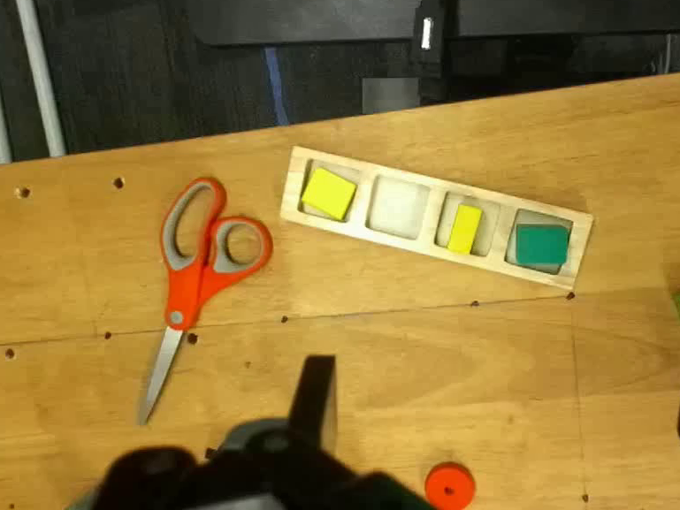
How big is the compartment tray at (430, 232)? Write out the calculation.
True span ≈ 21.9 cm
Edge pixels: (285, 183), (583, 253)
Span in pixels = √((583 − 285)² + (253 − 183)²) = 306 px
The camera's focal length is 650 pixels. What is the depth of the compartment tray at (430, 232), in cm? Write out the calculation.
Depth = focal length × true span ÷ span in pixels = 650 × 21.9 ÷ 306 = 46.5 cm
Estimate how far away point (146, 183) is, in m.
0.50
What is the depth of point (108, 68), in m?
1.29
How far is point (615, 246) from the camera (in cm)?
45.1
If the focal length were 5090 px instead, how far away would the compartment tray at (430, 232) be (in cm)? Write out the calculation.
Depth = focal length × true span ÷ span in pixels = 5090 × 21.9 ÷ 306 = 364.3 cm
